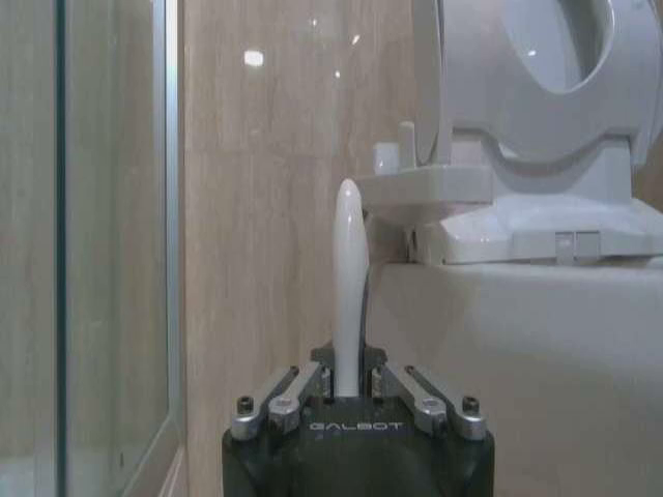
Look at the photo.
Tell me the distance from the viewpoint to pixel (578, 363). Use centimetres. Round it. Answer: Looking through the camera, pixel (578, 363) is about 26 centimetres away.
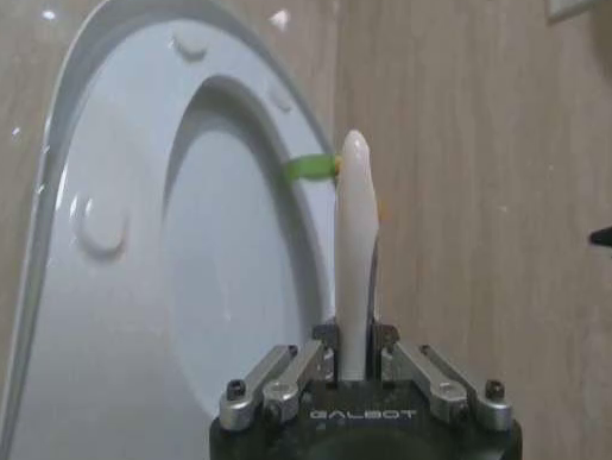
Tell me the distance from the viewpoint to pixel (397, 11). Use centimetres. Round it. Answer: Looking through the camera, pixel (397, 11) is about 101 centimetres away.
